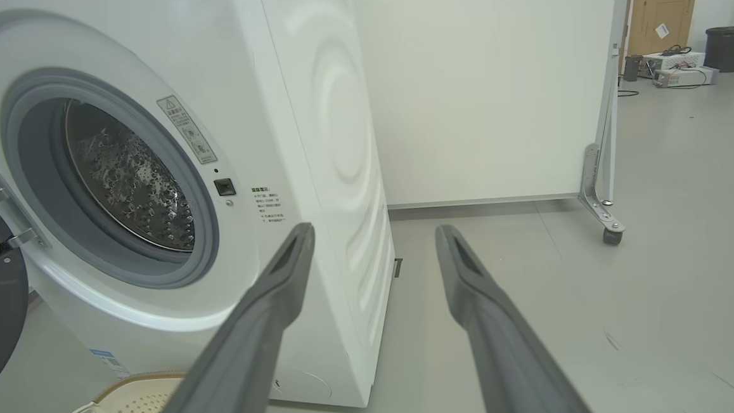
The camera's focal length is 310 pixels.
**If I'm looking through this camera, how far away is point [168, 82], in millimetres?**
284 mm

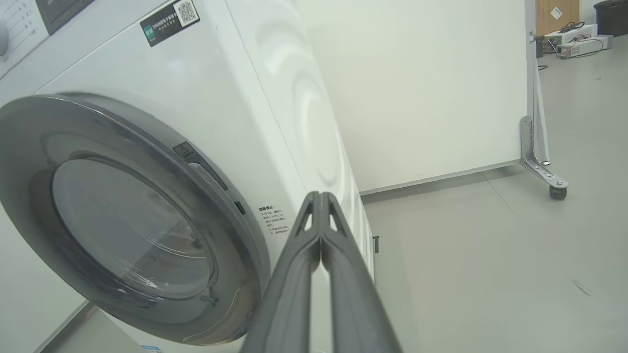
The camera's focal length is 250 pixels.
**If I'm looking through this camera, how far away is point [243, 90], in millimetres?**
251 mm

